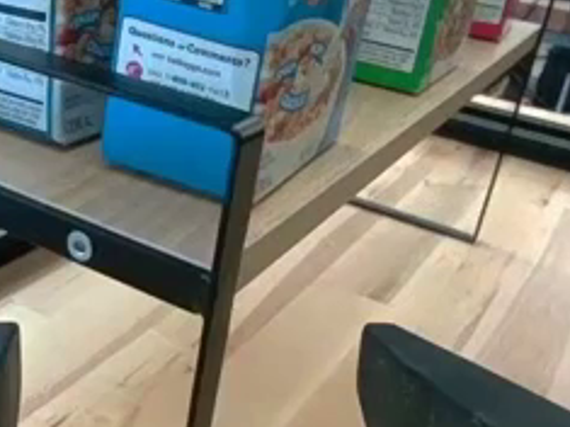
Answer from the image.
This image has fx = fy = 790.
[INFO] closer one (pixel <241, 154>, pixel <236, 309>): Pixel <241, 154>
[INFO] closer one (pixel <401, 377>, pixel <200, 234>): Pixel <401, 377>
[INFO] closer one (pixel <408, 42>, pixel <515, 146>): Pixel <408, 42>
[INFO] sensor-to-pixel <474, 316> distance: 47.0 centimeters
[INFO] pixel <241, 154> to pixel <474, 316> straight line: 34.5 centimeters
